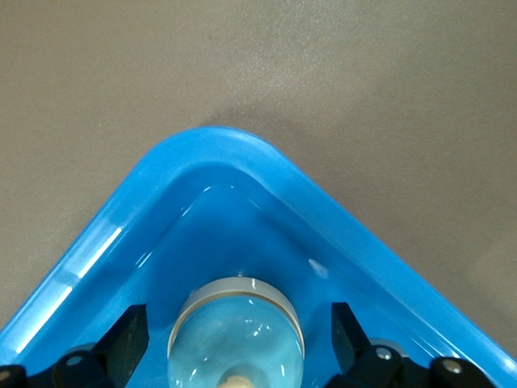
[request] How far is the light-blue bell from the end effector fingertips, in cm?
[reply] 4.0
